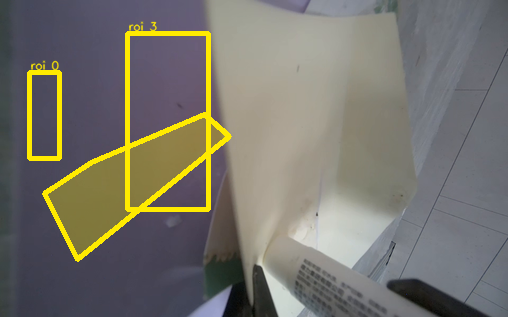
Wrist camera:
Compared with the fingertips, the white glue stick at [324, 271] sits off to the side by 3.7cm to the right.
